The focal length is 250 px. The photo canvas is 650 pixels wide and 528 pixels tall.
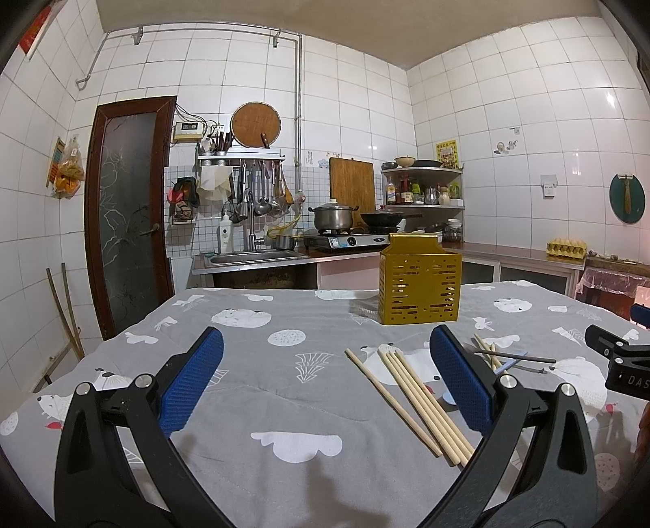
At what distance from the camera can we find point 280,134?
1.666 meters

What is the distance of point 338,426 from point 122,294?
175.4 cm

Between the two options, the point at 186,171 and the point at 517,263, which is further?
the point at 186,171

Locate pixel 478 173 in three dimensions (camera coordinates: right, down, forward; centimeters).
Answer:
(131.8, -73.5, 178.0)

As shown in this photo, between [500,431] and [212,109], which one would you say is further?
[212,109]

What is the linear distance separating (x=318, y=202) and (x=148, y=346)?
1681 mm

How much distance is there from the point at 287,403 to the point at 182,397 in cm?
19.6

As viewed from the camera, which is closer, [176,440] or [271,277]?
[176,440]

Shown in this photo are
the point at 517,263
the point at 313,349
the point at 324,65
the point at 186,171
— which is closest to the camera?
the point at 313,349

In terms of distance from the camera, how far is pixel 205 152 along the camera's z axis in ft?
4.486

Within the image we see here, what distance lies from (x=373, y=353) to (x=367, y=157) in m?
2.017

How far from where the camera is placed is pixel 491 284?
2.050 feet

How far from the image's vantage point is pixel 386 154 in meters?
2.154

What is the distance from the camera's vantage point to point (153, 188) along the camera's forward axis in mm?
1309

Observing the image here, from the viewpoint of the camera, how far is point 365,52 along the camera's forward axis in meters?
1.909

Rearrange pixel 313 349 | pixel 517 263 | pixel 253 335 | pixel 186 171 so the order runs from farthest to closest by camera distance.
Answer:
1. pixel 186 171
2. pixel 517 263
3. pixel 253 335
4. pixel 313 349

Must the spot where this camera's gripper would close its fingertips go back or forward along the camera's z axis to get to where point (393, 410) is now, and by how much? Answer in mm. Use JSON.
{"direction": "forward", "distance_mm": 85}

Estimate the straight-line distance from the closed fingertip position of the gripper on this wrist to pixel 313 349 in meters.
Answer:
0.246

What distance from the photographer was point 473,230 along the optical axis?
1.921m

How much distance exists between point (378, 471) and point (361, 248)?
1382 millimetres

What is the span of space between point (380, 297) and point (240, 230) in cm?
134.6

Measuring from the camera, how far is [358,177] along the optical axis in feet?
6.552

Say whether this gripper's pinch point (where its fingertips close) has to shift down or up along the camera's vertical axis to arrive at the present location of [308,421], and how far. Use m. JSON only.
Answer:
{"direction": "down", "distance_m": 0.122}

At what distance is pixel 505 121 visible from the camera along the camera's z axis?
141.9 centimetres

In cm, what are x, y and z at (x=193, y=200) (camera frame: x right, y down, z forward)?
(-79.7, -35.7, 135.2)

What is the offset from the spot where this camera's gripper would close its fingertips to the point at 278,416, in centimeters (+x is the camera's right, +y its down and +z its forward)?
(-4.6, 12.2, 8.0)

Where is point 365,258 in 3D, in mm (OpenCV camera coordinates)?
(238, 1, 1474)
